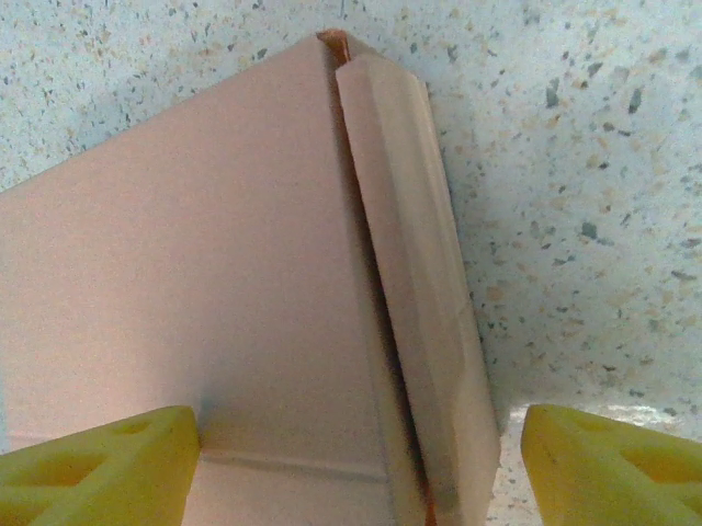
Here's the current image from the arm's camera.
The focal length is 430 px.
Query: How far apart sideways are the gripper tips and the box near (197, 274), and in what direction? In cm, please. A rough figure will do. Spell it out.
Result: three centimetres to the left
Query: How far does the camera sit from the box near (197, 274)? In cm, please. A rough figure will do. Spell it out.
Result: nine centimetres
